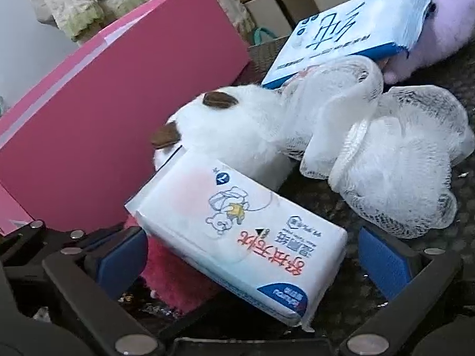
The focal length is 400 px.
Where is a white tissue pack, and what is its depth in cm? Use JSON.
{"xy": [247, 236], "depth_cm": 14.8}
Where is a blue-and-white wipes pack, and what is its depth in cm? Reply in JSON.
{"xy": [356, 26], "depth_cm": 23.5}
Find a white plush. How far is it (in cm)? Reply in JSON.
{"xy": [231, 121], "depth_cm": 19.4}
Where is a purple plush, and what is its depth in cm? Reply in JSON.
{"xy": [457, 16], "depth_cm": 21.0}
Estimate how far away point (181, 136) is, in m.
0.204
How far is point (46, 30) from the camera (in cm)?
146.5
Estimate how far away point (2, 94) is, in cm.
134.6
